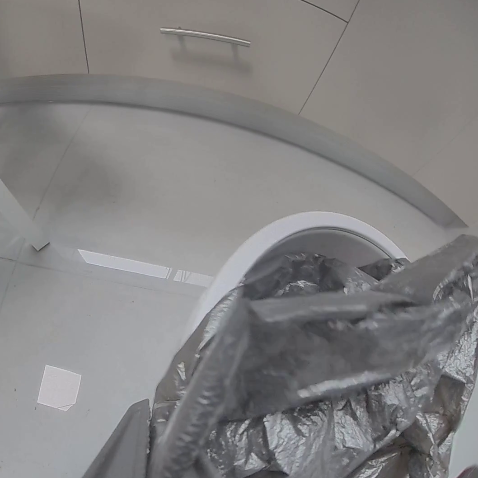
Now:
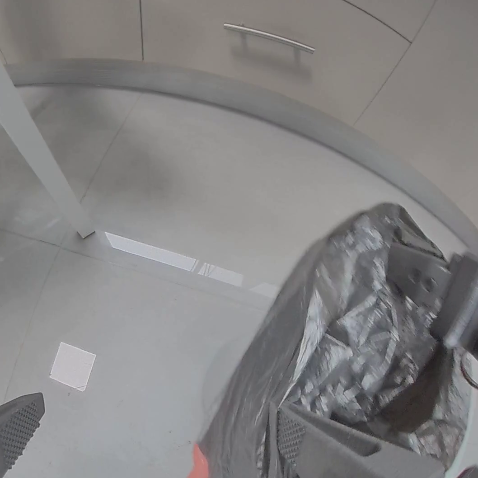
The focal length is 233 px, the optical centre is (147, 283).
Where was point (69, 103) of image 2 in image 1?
[23, 121]
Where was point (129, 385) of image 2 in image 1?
[95, 393]
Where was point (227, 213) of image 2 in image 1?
[179, 212]
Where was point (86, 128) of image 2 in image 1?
[39, 144]
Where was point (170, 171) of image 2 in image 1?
[121, 178]
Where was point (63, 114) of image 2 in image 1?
[17, 132]
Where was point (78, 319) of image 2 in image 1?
[39, 331]
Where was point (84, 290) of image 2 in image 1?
[42, 302]
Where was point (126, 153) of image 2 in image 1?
[78, 165]
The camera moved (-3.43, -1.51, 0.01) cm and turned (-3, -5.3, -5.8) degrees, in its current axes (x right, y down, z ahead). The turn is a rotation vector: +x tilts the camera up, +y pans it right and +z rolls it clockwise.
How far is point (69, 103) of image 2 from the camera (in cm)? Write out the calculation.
In image 1: (23, 121)
Lens distortion: too large to triangulate
Estimated depth: about 49.2 cm
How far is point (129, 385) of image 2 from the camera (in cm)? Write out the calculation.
In image 1: (95, 393)
Lens distortion: too large to triangulate
Estimated depth: about 33.3 cm
